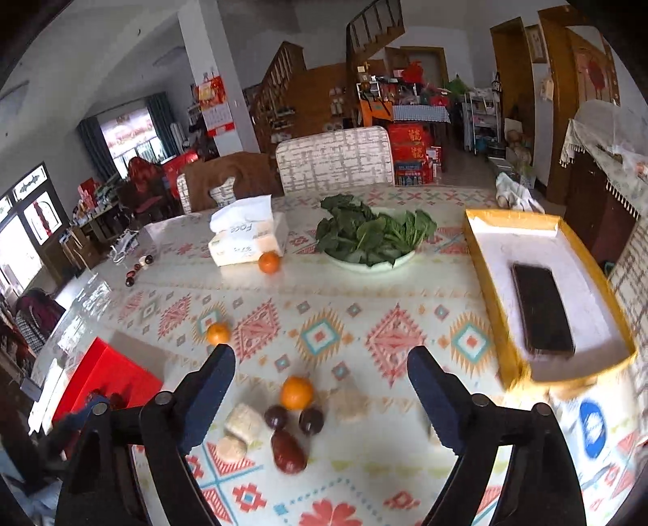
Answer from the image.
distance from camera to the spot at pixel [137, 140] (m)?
roughly 4.251 m

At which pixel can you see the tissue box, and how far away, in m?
[242, 244], 0.428 m

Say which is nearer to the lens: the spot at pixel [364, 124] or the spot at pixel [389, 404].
the spot at pixel [389, 404]

